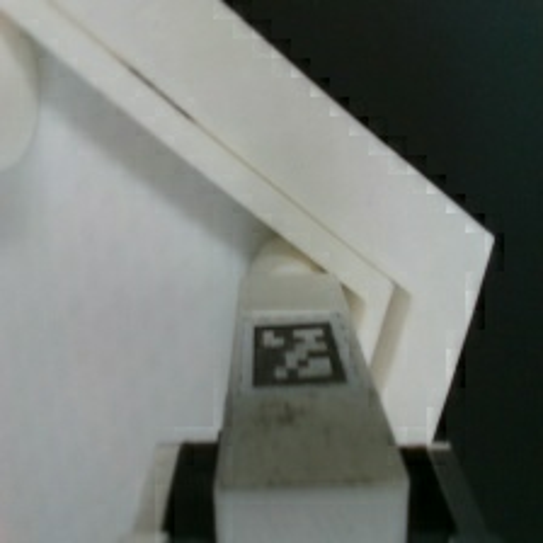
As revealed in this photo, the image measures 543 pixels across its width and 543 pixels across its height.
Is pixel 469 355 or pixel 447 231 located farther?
pixel 469 355

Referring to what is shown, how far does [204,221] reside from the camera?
14.1 centimetres

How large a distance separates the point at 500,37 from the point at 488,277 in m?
0.050

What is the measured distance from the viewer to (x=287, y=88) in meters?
0.110

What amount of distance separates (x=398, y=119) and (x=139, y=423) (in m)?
0.119

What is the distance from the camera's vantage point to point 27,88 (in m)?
0.128

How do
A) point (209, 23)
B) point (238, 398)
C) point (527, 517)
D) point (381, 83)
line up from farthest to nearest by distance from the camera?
point (527, 517) → point (381, 83) → point (209, 23) → point (238, 398)

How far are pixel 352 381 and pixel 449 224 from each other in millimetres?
64

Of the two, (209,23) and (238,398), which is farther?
(209,23)

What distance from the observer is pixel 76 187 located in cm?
13.9

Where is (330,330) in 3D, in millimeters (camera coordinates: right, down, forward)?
(13, 8, 86)

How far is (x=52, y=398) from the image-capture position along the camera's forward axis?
0.150 metres

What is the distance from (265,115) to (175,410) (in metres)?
0.078

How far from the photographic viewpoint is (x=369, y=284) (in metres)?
0.120

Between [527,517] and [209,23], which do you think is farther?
[527,517]

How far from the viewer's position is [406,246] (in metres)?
0.119

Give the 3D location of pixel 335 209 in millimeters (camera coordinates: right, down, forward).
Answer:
(18, -10, 116)

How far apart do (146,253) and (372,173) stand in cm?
8.3

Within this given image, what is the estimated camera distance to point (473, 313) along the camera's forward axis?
0.152 m

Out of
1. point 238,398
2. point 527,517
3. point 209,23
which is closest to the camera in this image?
point 238,398

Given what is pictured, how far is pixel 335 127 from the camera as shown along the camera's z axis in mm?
113

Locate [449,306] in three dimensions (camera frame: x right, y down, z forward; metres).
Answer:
(0.056, 0.007, 0.123)

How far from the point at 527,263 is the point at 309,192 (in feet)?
0.313
